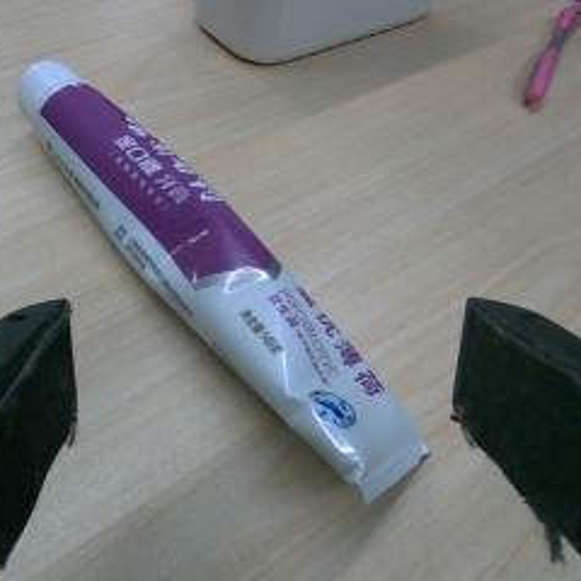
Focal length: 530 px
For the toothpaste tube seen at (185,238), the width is 0.033 metres.
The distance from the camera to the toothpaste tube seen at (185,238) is 0.164 metres.
